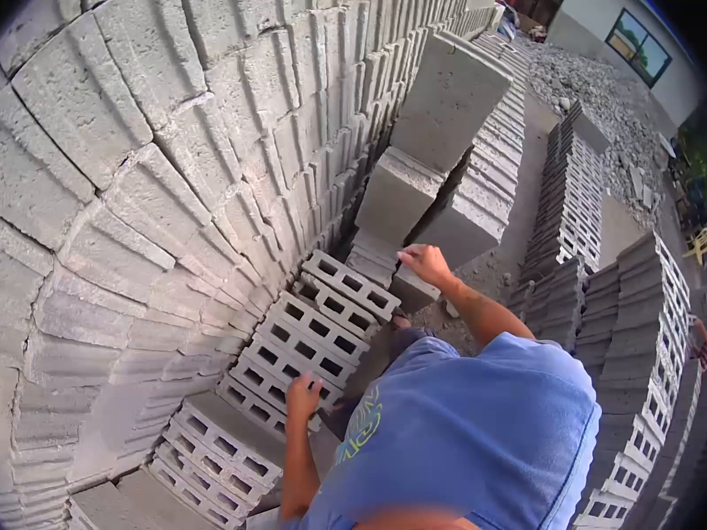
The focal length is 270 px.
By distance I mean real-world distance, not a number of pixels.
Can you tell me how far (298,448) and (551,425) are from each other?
0.499 meters

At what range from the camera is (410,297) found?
1.350 metres

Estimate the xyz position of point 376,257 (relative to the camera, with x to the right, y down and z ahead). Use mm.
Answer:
(93, -29, 1088)

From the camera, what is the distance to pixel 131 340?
14.43 inches

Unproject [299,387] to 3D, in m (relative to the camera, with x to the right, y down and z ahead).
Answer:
(-0.122, 0.280, 0.567)

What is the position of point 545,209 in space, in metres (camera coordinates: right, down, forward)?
(1.304, -0.391, 1.477)

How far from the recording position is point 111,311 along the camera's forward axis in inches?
11.53

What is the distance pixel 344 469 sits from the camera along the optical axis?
21.9 centimetres

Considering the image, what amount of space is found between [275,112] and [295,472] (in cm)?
72.2

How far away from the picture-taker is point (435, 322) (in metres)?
1.350

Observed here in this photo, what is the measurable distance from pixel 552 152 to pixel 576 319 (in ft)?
5.997

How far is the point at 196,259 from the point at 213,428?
1.869ft

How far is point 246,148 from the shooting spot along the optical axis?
17.25 inches

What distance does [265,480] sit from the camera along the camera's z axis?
61.4 centimetres

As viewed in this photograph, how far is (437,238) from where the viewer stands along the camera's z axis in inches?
33.28

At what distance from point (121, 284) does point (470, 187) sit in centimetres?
89.3

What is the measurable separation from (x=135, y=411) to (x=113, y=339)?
0.314 metres

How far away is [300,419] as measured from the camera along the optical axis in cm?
49.5
